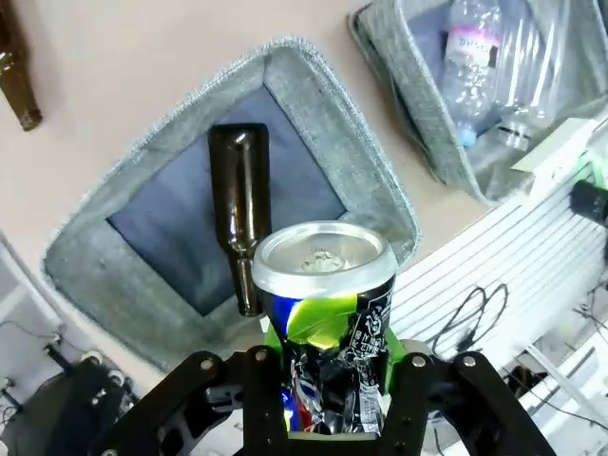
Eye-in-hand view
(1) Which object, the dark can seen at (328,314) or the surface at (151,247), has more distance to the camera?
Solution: The surface at (151,247) is further away.
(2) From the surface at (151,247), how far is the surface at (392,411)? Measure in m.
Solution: Around 0.33 m, point to point.
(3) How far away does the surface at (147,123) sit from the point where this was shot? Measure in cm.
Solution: Estimated at 31 cm.
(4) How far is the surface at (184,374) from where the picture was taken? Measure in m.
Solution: Close to 0.10 m.
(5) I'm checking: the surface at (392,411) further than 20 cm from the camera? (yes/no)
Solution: No.
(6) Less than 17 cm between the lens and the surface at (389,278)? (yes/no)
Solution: Yes.
